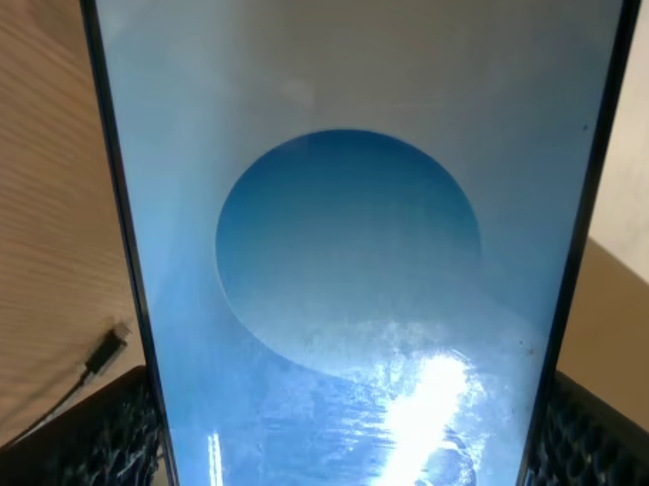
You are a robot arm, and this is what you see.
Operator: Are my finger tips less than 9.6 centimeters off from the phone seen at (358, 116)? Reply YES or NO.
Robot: YES.
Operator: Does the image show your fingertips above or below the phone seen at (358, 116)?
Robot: Below.
